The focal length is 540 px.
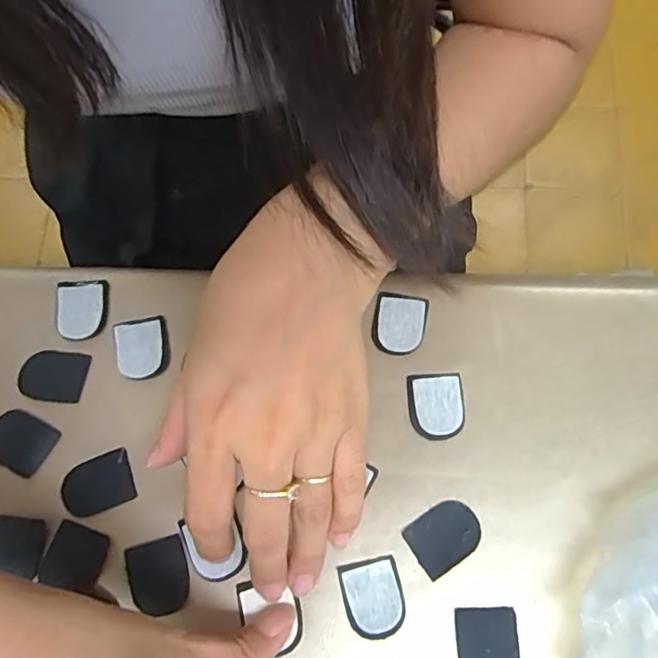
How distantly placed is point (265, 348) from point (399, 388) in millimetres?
94

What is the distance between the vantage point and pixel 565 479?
248mm

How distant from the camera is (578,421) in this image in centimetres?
25.8

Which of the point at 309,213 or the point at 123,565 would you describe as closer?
the point at 309,213

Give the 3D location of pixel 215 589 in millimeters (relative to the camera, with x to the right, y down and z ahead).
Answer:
(-53, 123, 248)

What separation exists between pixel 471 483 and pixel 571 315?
10.7 centimetres

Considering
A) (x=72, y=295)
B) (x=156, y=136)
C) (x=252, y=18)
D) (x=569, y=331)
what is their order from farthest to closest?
(x=156, y=136) > (x=72, y=295) > (x=569, y=331) > (x=252, y=18)

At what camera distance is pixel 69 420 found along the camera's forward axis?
0.289 m

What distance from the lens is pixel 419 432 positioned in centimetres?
26.6

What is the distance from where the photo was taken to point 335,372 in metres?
0.218

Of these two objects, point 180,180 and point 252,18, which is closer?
point 252,18

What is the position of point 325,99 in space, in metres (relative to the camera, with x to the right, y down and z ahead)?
(0.000, -0.079, 0.206)

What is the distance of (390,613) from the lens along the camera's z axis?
23.2 cm

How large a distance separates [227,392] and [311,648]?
0.419ft

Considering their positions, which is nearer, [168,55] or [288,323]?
[288,323]

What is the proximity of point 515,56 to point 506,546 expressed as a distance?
0.232m

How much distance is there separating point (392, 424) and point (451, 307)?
0.071m

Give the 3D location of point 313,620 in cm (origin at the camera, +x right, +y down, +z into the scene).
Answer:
(-0.7, 13.6, 23.8)

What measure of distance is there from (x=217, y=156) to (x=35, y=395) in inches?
7.56

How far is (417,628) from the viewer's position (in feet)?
0.755

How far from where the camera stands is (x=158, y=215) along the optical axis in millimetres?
413

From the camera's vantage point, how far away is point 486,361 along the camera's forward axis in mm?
275

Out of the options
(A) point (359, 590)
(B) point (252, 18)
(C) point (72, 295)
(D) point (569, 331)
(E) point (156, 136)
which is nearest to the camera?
(B) point (252, 18)
